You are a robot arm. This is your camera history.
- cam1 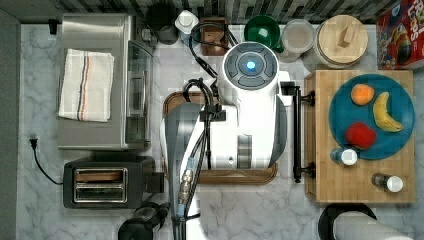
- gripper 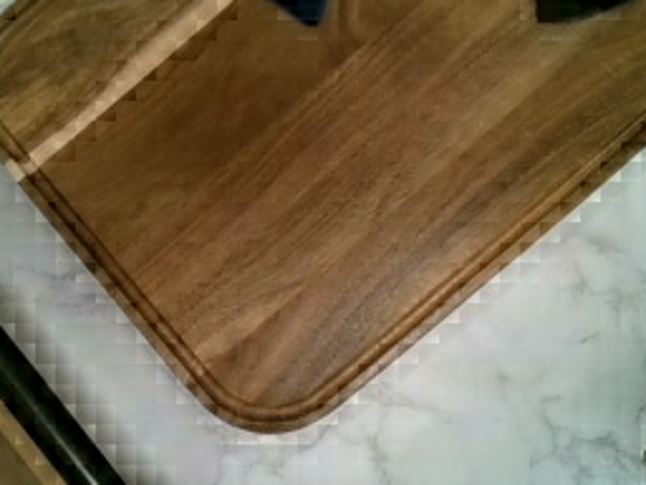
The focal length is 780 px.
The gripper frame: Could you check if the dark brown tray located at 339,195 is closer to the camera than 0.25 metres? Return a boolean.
false
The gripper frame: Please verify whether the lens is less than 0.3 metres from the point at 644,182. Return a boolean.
false
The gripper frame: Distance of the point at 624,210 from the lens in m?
0.464 metres
